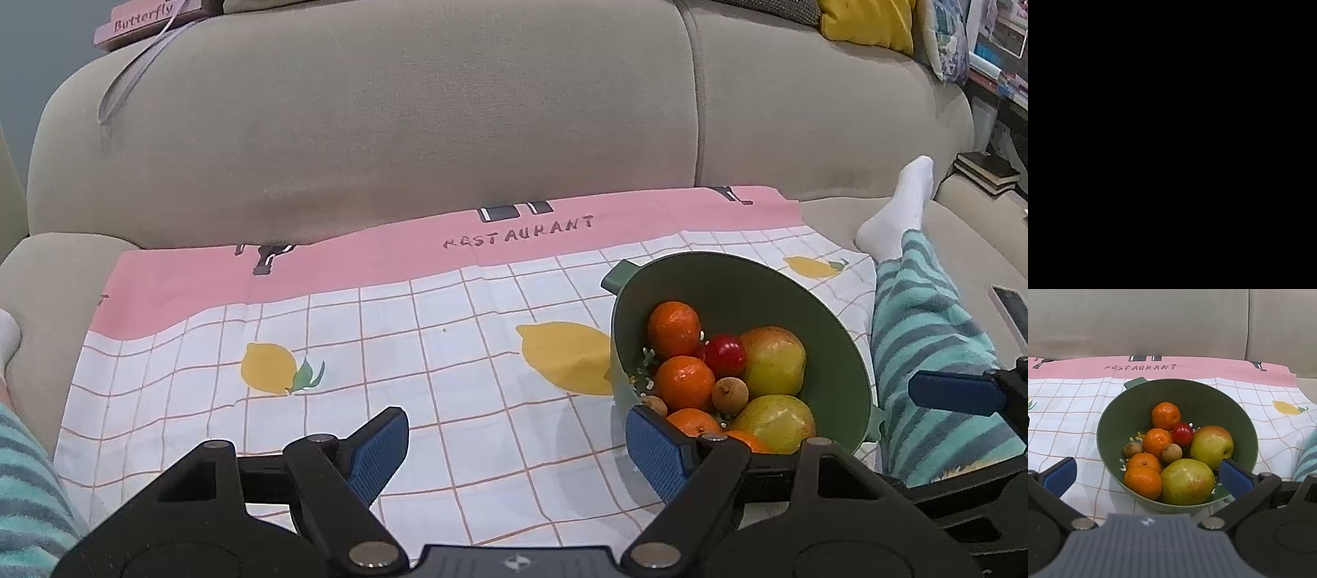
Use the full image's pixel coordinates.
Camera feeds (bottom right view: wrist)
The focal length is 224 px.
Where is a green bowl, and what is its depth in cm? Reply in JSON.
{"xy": [1211, 397], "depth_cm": 31.8}
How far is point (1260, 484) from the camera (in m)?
0.08
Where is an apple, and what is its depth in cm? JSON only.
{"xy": [1211, 446], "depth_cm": 27.0}
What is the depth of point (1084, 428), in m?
0.36
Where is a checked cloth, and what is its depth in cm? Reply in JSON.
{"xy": [1063, 409], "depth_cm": 40.2}
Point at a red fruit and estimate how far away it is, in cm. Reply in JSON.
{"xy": [1182, 433], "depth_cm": 29.4}
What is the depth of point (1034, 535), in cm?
4.7
